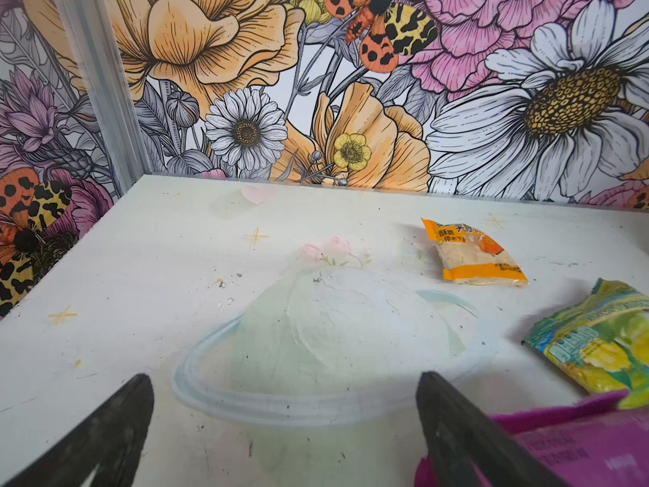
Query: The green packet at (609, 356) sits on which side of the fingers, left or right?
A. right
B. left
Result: A
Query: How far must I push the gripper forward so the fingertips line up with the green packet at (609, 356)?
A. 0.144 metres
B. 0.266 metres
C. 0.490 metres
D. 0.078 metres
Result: D
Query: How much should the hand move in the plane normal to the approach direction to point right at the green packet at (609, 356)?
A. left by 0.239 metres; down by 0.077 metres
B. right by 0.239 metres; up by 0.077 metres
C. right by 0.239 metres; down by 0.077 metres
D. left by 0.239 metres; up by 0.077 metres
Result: C
